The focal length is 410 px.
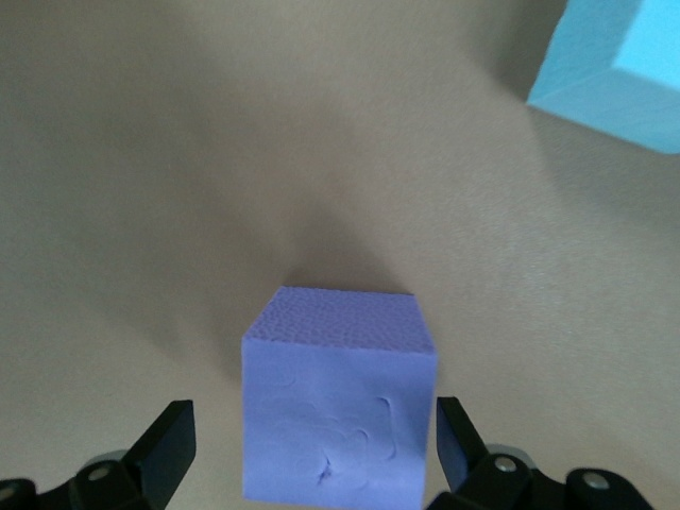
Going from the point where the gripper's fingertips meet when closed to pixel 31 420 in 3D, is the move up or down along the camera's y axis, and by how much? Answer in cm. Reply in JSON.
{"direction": "down", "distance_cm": 2.2}

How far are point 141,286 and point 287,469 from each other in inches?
4.21

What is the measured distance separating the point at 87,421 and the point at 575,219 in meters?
0.245

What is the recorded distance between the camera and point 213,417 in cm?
19.7

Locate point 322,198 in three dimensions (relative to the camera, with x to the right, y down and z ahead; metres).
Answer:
(-0.009, -0.025, 0.174)

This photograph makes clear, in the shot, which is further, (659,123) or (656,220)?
(656,220)

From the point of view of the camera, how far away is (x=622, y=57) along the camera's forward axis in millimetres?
105

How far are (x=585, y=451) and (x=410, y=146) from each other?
163 millimetres

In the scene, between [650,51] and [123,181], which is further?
[123,181]

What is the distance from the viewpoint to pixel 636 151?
0.537 ft

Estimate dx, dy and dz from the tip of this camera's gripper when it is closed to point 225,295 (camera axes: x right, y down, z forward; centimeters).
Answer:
(-4.2, -4.2, 2.1)

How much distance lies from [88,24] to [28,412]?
183 millimetres

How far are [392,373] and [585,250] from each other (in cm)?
10.8

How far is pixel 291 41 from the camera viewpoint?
162mm

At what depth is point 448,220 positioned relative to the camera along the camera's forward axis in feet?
0.567

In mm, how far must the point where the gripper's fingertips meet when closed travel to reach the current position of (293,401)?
41

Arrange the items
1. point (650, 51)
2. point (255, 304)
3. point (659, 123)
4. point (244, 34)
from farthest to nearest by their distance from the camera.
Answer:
point (255, 304), point (244, 34), point (659, 123), point (650, 51)

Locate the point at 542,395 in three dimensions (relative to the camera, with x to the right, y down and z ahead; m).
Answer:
(0.091, 0.064, 0.186)

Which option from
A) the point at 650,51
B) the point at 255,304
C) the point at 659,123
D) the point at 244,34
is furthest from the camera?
the point at 255,304

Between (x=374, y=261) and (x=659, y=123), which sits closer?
(x=659, y=123)

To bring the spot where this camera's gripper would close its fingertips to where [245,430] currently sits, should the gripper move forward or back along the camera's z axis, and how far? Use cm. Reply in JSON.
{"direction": "back", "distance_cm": 3.5}

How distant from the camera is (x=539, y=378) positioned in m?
0.185

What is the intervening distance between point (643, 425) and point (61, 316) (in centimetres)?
27.5

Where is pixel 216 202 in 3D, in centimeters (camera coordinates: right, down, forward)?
(-5.4, -2.3, 17.6)

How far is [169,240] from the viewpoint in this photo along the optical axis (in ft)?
0.594

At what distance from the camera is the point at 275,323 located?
13.8 centimetres

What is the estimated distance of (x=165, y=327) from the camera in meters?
0.189
